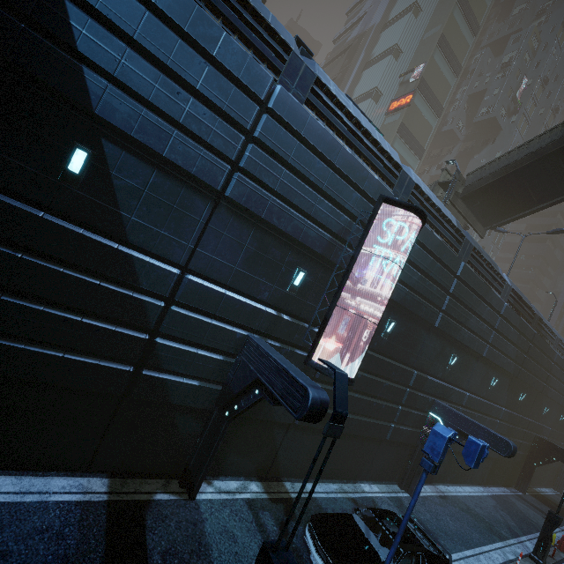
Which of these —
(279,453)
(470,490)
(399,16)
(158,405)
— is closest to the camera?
(158,405)

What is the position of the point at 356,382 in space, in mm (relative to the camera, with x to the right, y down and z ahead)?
(3125, 4235, 11836)

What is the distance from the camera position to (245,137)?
7.98 metres

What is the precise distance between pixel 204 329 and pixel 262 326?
6.14 ft

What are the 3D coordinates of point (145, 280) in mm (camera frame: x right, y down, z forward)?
(-3472, -34, 7191)

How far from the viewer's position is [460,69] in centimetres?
3606

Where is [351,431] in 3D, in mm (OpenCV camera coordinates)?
(3001, 6480, 12234)

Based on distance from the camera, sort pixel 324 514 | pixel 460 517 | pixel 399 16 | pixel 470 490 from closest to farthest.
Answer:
1. pixel 324 514
2. pixel 460 517
3. pixel 470 490
4. pixel 399 16

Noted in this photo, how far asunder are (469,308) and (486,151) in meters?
39.4

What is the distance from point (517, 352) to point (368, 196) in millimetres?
17711

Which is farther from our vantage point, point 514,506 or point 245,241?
point 514,506

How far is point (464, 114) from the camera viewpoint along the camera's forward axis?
45.6 m

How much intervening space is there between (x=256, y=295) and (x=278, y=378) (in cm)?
297

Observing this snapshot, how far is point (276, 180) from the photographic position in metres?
8.44

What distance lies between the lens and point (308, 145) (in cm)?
884

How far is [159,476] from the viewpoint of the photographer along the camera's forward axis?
850cm

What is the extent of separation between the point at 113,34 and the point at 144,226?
13.3 feet

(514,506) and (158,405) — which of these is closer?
(158,405)

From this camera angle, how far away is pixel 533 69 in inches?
1624

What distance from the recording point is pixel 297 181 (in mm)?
8781

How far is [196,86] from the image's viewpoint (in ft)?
22.9

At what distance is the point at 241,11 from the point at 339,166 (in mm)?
4893

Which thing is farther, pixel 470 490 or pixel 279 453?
pixel 470 490
